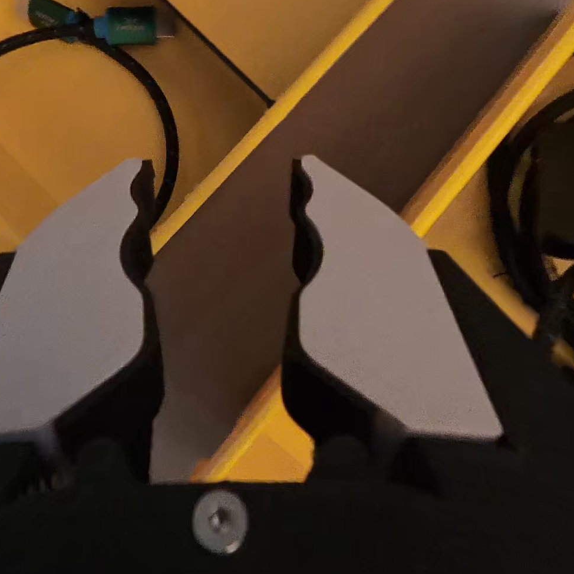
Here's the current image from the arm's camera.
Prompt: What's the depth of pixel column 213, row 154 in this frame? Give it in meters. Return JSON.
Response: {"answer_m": 0.250}

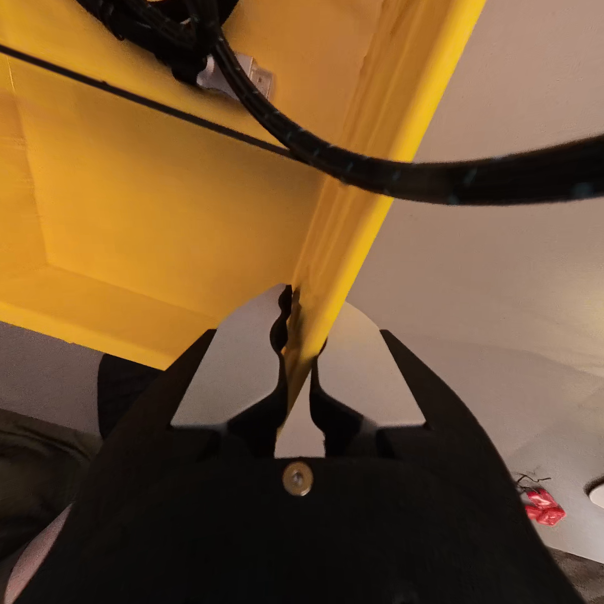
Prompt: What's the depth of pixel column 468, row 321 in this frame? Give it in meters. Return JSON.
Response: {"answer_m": 0.188}

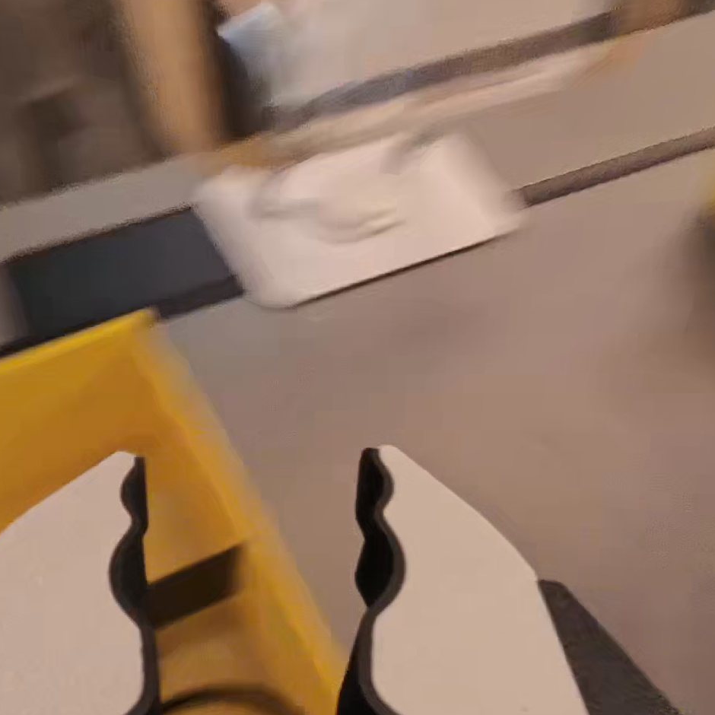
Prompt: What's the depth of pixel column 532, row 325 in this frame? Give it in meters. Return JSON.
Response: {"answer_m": 0.515}

